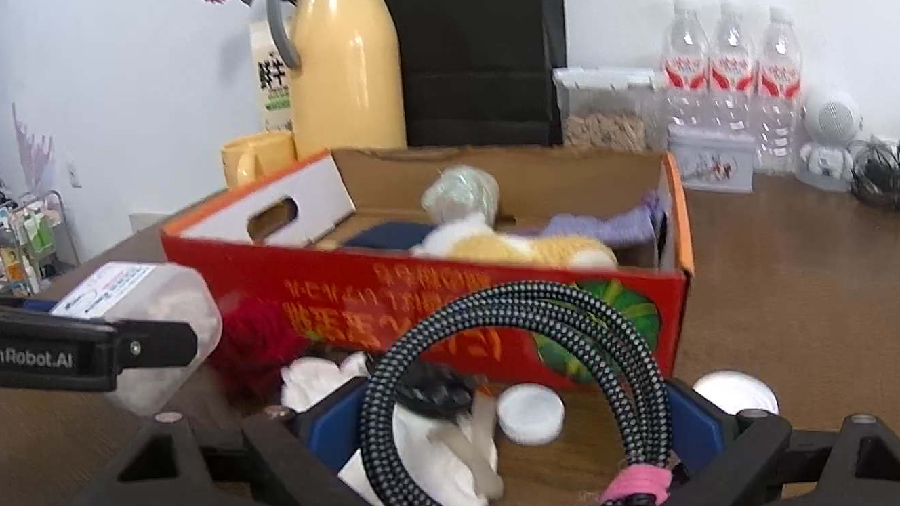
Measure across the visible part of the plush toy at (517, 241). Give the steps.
True span: about 10.8 cm
Edges: (430, 233), (610, 250)
Span in the image = sqrt((610 - 430)^2 + (250 - 233)^2) = 181 px
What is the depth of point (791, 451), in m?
0.079
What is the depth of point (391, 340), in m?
0.257
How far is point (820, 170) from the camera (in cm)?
56.7
